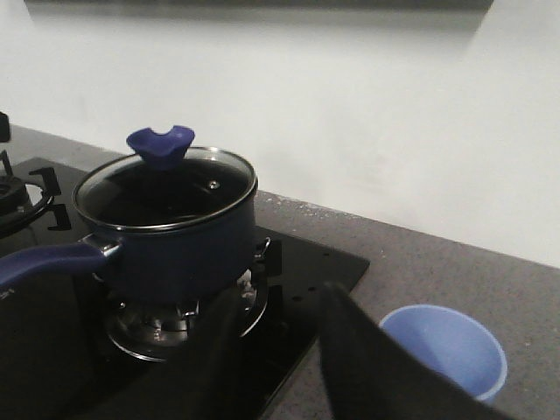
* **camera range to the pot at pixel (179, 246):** 35.2 centimetres
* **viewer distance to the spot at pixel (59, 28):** 80.2 centimetres
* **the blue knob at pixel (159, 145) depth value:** 39.4 centimetres
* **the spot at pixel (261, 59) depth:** 59.8 centimetres
